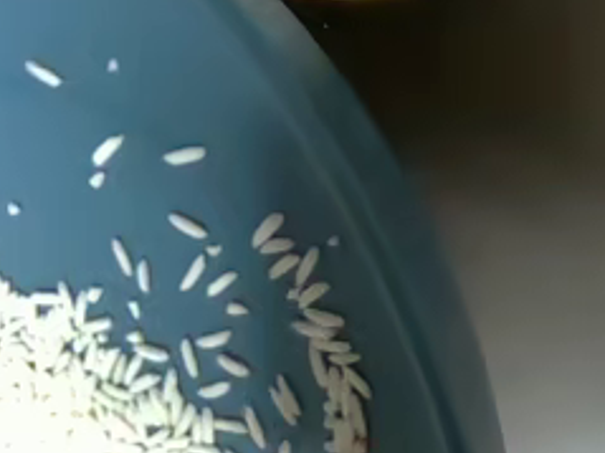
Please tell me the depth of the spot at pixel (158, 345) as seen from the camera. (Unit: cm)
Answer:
approximately 15.3 centimeters
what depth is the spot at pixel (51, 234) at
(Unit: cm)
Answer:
approximately 16.0 centimeters
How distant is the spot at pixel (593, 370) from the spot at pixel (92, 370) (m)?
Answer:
approximately 0.119 meters
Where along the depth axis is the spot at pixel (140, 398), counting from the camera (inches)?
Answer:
approximately 6.1 inches
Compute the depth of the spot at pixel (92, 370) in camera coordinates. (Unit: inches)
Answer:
approximately 6.2 inches
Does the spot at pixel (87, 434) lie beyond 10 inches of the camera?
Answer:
no
